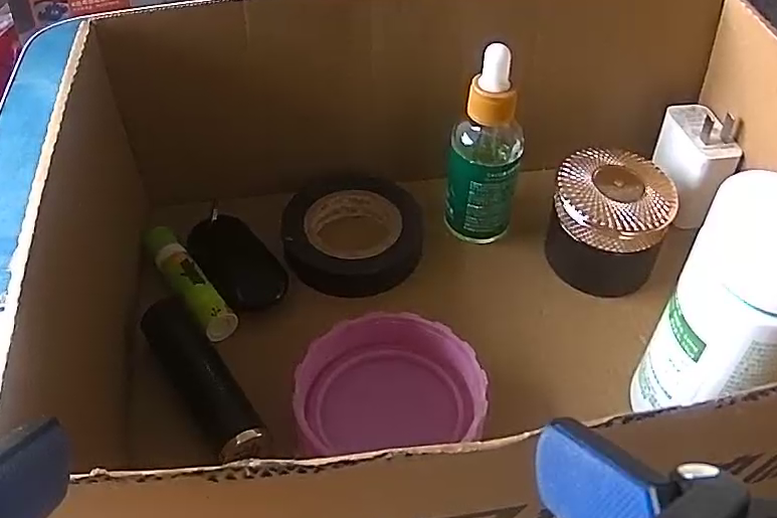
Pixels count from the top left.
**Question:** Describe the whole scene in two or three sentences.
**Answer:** An open cardboard box holds a roll of black tape, a green dropper bottle, a dark jar with a shiny copper-colored lid, a white plug adapter and a white bottle. A round pinkish-purple lid-like item sits near the front, with a green tube, a black cylinder and a black oval object to its left. Two blue gripper tips show at the bottom corners of the view.

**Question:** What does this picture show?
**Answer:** It shows an open cardboard box holding an assortment of small items, with the blue tips of a gripper at the bottom edge.

**Question:** Depth reading at the white charger located at (695, 161)?
**Answer:** about 343 millimeters

**Question:** The black tube located at (196, 379) — depth?
**Answer:** about 304 millimeters

**Question:** For the white-capped bottle located at (741, 289) and the pink lid located at (387, 392), whose distance to the camera is larger?
**Answer:** the pink lid

